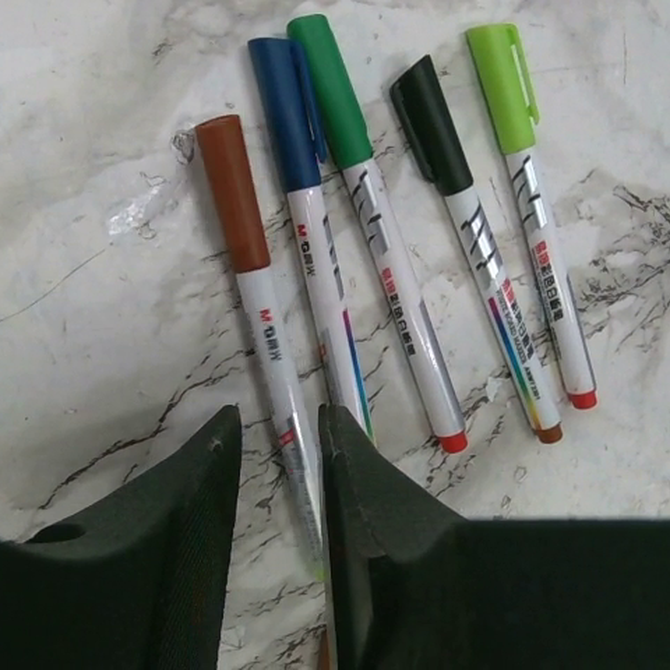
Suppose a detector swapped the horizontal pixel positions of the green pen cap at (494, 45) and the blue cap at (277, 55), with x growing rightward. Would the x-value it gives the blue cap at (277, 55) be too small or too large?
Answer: too large
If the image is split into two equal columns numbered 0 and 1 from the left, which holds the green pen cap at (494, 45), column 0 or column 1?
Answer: column 1
